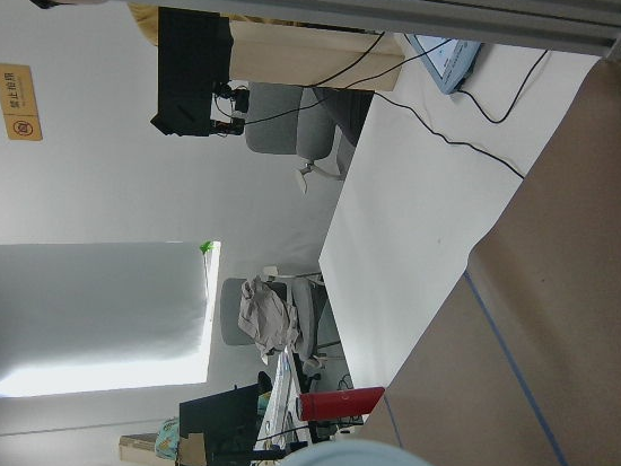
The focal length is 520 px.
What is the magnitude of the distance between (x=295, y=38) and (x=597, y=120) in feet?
2.46

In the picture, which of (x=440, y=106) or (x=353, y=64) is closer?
(x=440, y=106)

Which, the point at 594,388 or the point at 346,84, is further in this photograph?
the point at 346,84

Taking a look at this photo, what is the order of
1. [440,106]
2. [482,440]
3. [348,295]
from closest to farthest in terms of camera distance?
1. [482,440]
2. [440,106]
3. [348,295]

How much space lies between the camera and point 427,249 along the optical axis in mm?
1120

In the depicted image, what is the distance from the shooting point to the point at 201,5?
402 millimetres

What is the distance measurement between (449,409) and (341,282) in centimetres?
78.9

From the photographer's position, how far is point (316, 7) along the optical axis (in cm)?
42.4

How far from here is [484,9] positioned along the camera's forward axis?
454 mm

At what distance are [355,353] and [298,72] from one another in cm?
79.7

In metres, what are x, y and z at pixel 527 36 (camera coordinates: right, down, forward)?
(0.198, -0.179, 0.483)

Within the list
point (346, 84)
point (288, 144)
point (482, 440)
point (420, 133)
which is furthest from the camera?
point (288, 144)

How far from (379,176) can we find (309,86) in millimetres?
292

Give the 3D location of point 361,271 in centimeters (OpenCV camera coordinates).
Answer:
(14.3, 10.7, 145.8)

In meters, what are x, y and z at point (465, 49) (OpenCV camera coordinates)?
(0.271, -0.321, 0.923)

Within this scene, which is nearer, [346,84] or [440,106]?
[440,106]

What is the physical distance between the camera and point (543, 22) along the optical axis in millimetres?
474

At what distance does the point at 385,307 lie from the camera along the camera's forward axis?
131.6cm

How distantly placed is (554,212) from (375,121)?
794mm

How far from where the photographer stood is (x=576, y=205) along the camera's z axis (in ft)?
1.96

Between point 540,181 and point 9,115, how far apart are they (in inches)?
102.56

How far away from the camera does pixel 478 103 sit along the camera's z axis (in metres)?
0.94

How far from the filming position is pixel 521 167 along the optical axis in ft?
2.75
